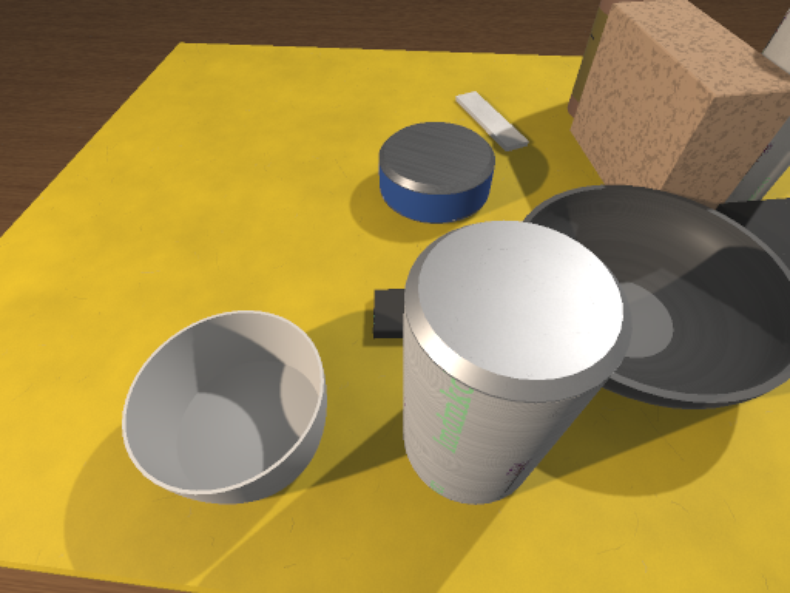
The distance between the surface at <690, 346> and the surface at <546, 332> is 18.1 cm.
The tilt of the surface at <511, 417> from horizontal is 90 degrees.
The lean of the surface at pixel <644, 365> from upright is 67 degrees.
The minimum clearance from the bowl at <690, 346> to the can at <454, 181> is 4.7 cm.
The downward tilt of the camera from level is 53 degrees.
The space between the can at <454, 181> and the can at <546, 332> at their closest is 12.0 cm.
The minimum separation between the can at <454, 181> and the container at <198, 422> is 13.2 cm.
